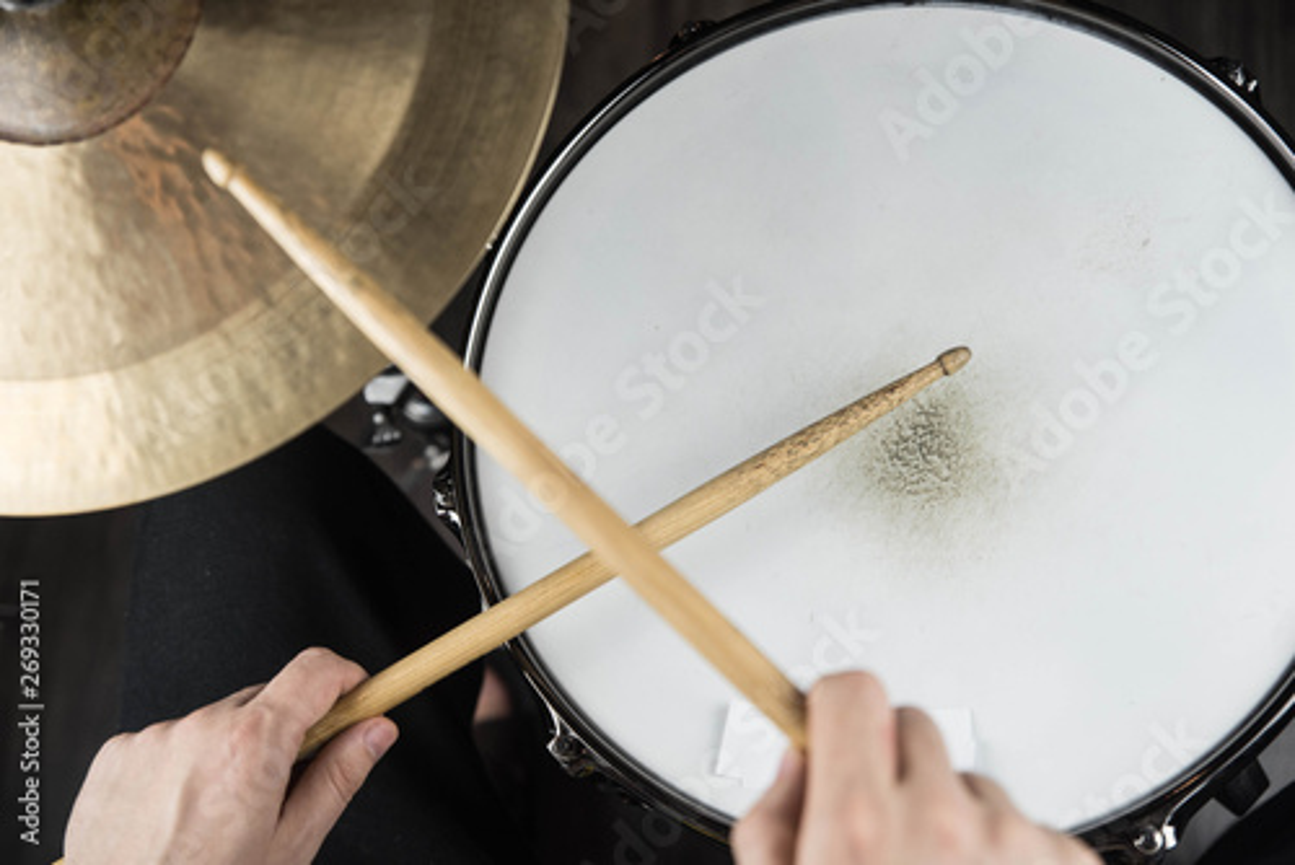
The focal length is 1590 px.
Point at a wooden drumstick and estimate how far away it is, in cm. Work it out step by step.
Position in the image: (596, 573)
Edge pixels: (301, 749), (964, 350)
Size in the image = √((964 − 301)² + (749 − 350)²) = 774 px
Real size ≈ 29.0 cm
Depth = focal length × real size / size in the image = 1590 × 29.0 / 774 = 59.6 cm
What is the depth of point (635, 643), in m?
0.663
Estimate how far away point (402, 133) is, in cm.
51.0
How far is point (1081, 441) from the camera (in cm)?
64.5
